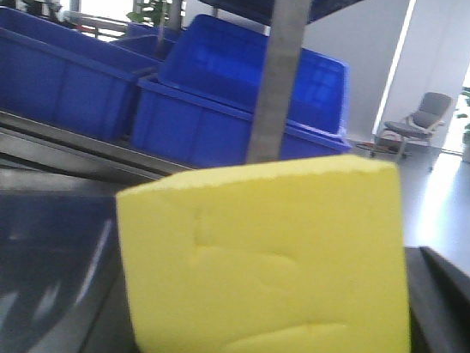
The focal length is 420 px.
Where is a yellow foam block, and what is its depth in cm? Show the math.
Pixel: (263, 269)
Edges: (128, 287), (403, 265)
Span in pixels = sqrt((403 - 128)**2 + (287 - 265)**2) = 276 px
Physical span ~ 5.0 cm
Distance = focal length * physical span / span in pixels = 420 * 5.0 / 276 = 7.6 cm
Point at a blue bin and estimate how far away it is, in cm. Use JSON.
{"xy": [183, 127], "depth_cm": 86.1}
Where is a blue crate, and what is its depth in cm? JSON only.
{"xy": [65, 78], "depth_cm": 83.4}
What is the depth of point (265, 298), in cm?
7.5
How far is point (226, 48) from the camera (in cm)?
130.4
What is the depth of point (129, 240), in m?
0.08
